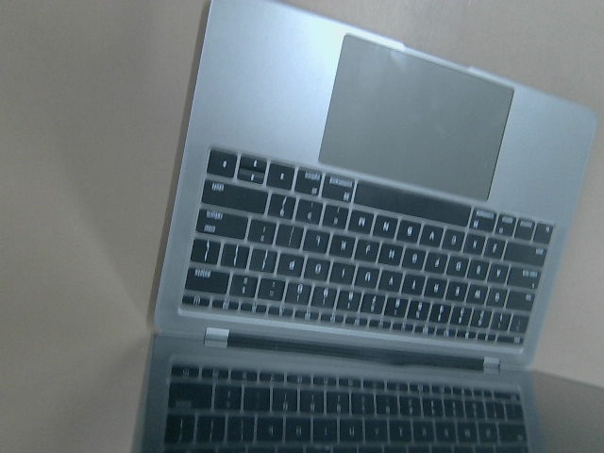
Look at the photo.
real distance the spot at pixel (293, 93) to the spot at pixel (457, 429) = 22.2 cm
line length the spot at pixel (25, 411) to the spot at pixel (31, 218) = 12.3 cm
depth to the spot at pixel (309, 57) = 27.8 cm
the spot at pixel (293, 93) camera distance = 27.8 cm
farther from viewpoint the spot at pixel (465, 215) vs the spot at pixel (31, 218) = The spot at pixel (465, 215)
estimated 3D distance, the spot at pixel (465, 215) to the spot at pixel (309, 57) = 16.0 cm
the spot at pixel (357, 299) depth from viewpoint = 31.1 cm
